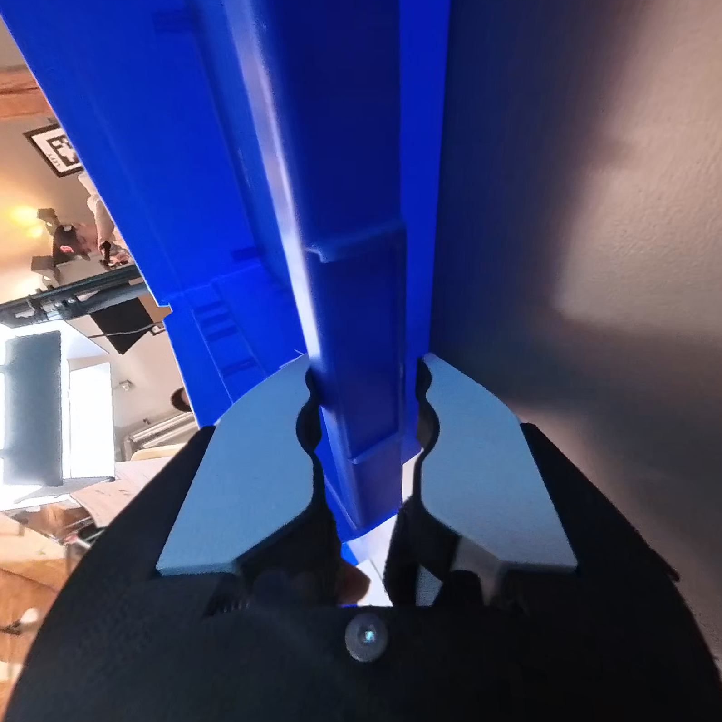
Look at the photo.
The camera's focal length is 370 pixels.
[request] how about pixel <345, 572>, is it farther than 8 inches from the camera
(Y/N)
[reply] N.
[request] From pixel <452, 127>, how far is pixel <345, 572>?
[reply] 7.0 inches.
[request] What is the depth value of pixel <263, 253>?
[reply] 13.5 inches.
